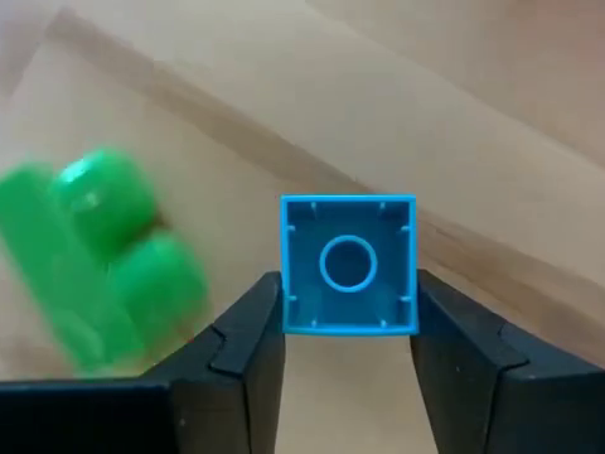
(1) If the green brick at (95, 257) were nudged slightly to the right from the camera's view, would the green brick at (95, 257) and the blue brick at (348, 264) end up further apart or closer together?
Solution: closer together
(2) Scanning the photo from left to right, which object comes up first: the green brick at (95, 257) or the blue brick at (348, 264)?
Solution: the green brick
